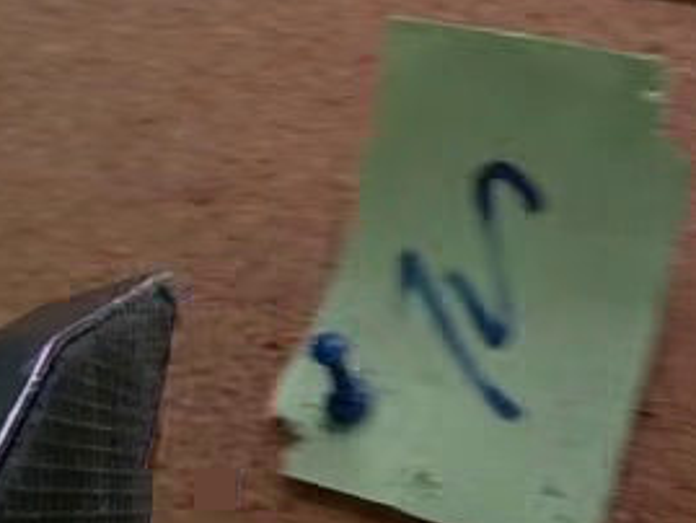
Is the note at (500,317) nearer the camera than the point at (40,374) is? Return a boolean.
false

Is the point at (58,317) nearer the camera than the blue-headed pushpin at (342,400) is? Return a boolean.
true

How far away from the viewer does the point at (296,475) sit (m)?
Relative to the camera, the point at (296,475) sits at a depth of 0.140 metres.

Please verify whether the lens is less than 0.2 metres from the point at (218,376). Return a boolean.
true

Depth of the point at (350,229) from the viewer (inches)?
The z-distance from the camera to the point at (350,229) is 6.6 inches.

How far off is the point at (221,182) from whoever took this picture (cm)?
The point at (221,182) is at a depth of 17.9 centimetres.

